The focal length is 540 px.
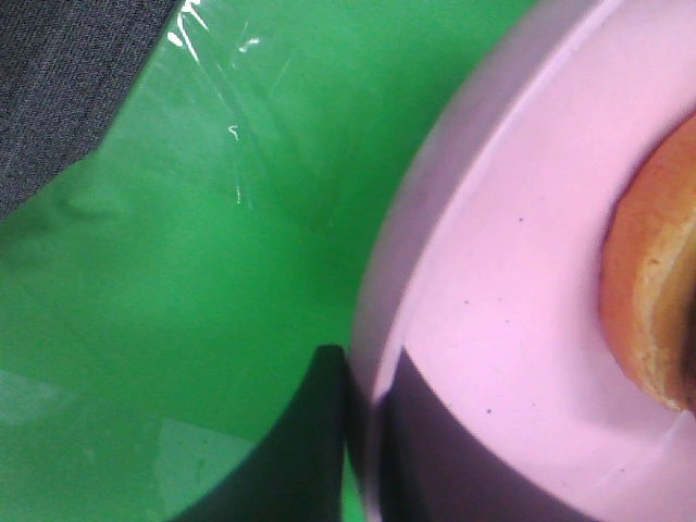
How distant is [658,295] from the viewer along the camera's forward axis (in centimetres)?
13.9

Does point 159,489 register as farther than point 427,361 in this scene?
Yes

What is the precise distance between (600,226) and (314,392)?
93 mm

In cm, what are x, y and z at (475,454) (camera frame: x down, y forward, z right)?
(3.0, 7.6, 1.8)

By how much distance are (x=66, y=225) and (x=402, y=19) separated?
0.136 m

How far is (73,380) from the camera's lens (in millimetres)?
187

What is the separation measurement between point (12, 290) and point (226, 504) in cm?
14.0

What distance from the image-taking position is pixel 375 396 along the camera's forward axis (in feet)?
0.305

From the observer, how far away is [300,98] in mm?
194

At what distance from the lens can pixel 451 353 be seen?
0.132m

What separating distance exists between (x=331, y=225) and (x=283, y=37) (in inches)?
2.79

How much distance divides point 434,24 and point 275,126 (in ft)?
0.239

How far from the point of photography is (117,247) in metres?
0.182

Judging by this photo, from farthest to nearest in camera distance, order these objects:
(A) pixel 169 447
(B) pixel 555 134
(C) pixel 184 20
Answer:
(A) pixel 169 447
(C) pixel 184 20
(B) pixel 555 134

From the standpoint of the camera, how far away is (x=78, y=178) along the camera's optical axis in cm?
17.1

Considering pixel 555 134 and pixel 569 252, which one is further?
pixel 569 252

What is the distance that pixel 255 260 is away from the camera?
20.5 cm

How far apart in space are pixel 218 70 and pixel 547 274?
0.121m

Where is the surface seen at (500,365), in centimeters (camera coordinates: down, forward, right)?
(3.3, 14.3, 4.0)

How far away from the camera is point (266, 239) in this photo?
204mm

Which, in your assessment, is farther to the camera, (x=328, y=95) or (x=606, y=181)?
(x=328, y=95)

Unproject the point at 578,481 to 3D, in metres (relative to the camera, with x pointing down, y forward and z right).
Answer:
(0.071, 0.162, 0.068)

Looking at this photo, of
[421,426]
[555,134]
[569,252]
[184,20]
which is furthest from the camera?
[184,20]
